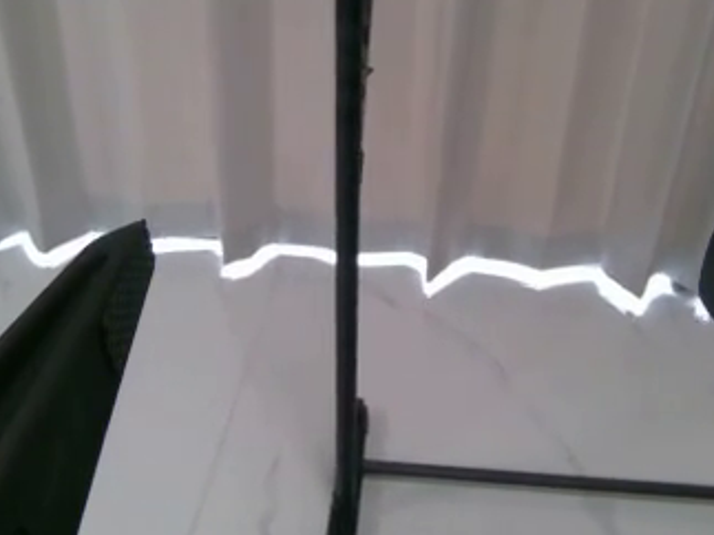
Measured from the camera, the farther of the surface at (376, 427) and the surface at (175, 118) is the surface at (175, 118).
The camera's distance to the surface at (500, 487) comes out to 40.5 inches.
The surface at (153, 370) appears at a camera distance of 48.0 inches.
